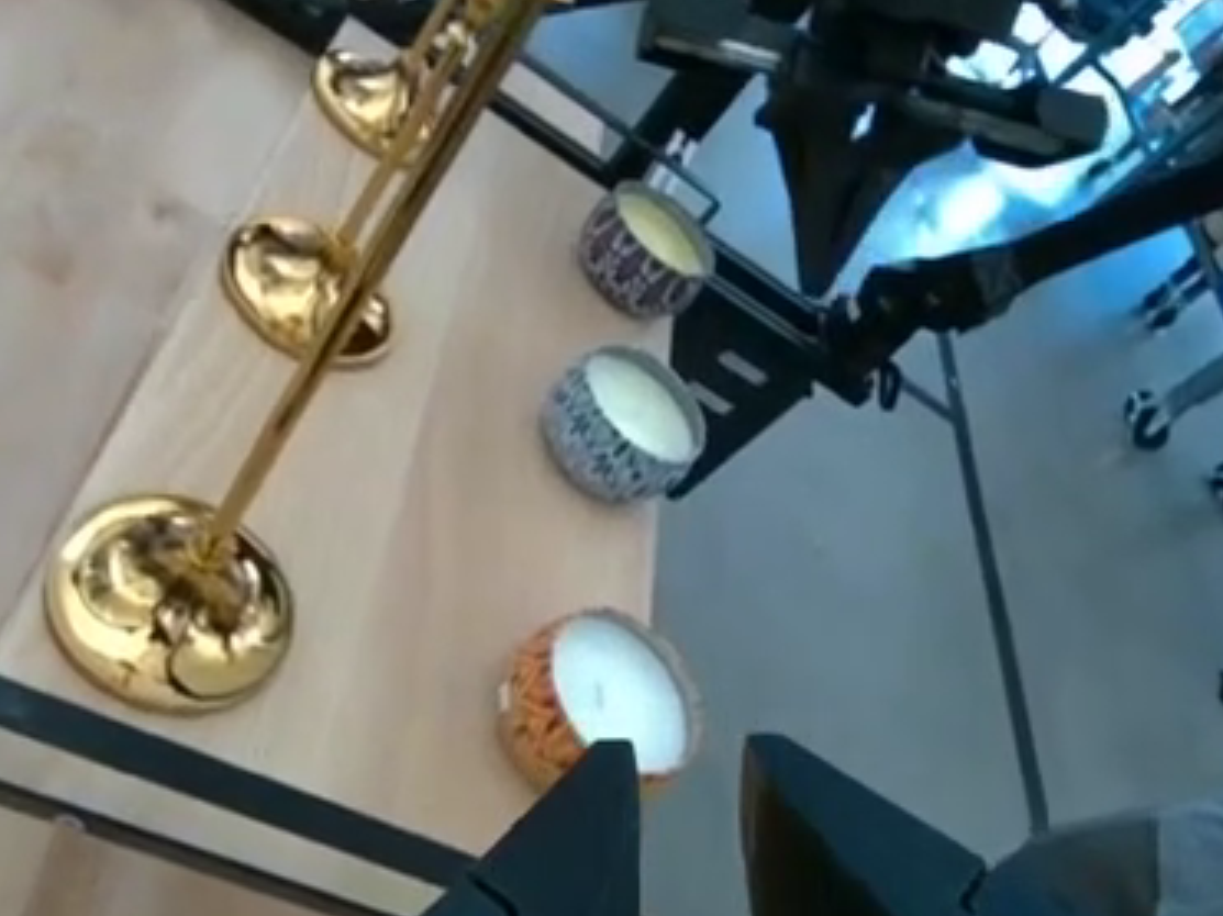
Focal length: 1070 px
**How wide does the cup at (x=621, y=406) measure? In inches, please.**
2.4 in

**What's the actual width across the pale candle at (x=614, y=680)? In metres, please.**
0.056 m

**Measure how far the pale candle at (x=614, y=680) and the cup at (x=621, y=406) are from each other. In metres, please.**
0.128 m

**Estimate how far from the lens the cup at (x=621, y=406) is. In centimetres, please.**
41.7 cm

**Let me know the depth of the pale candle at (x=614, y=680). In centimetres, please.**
33.8 cm

